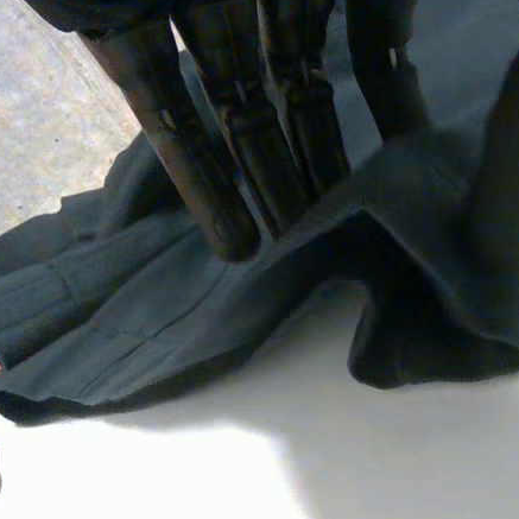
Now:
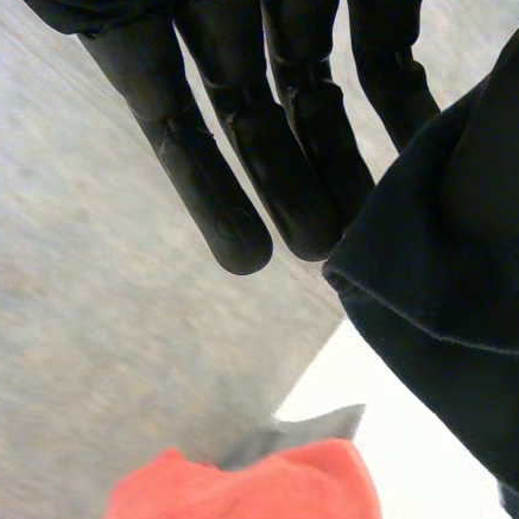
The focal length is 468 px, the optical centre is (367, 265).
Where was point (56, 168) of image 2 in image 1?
out of view
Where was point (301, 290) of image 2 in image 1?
[98, 107]
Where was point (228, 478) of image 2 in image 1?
out of view
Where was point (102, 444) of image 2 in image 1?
out of view
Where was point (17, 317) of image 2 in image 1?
out of view
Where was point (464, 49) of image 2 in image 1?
out of view
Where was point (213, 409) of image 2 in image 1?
out of view
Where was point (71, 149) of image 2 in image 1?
out of view
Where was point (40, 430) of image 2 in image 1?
out of view
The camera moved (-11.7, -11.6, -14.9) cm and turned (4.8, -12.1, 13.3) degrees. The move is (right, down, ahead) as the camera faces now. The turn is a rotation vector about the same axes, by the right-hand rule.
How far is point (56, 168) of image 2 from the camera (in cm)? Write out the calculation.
Match in image 1: out of view, so can't triangulate
Depth ≈ 61.7 cm
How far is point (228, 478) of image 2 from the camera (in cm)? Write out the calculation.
Match in image 1: out of view, so can't triangulate
Depth ≈ 50.0 cm
